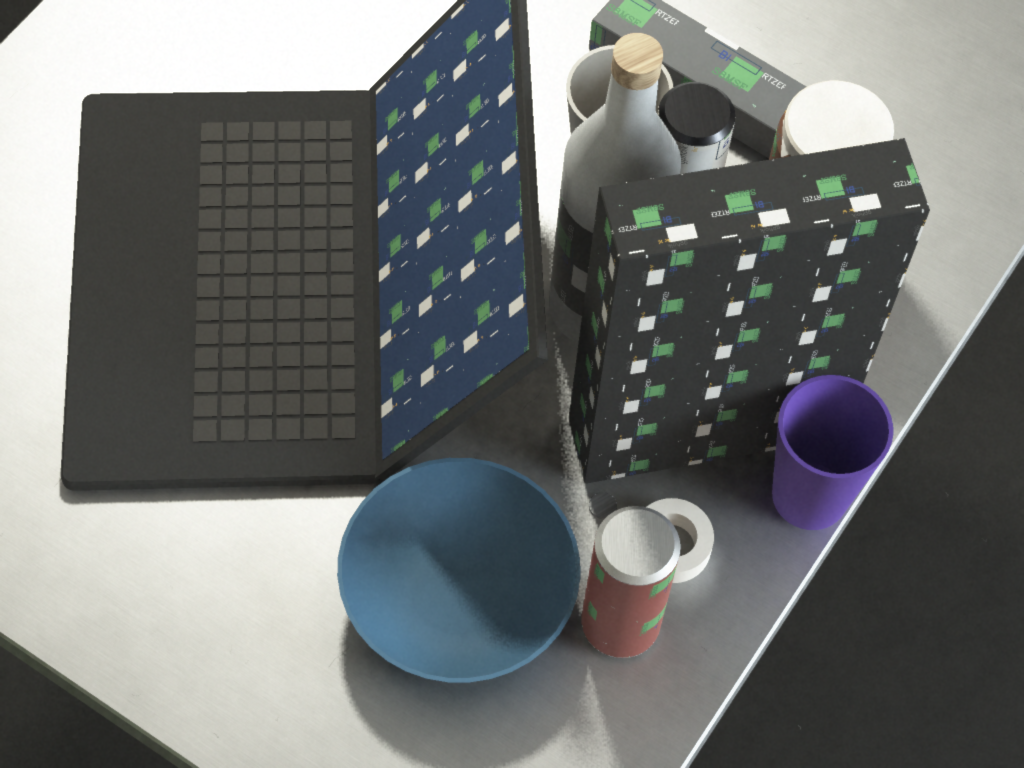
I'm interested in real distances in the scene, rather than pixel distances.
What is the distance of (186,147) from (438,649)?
17.03 inches

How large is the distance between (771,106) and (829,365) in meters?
0.273

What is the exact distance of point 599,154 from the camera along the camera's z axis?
54.52 inches

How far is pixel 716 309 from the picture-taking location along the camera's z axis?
1330 mm

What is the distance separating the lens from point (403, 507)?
1.482 m

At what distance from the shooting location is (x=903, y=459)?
2406 millimetres

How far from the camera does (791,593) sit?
1486 mm

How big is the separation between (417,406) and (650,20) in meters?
0.382

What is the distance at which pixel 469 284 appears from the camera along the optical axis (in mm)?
1450

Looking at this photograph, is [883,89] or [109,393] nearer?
[109,393]

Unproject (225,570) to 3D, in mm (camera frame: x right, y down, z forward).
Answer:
(-193, 125, 1478)

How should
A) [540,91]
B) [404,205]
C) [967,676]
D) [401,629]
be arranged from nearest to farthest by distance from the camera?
[401,629]
[404,205]
[540,91]
[967,676]

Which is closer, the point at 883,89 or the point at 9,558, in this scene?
the point at 9,558

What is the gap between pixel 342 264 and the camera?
1.577 metres

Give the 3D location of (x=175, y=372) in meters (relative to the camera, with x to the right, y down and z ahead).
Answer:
(-0.234, -0.008, 1.533)

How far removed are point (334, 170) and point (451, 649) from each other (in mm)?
380

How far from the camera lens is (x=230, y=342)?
1544mm
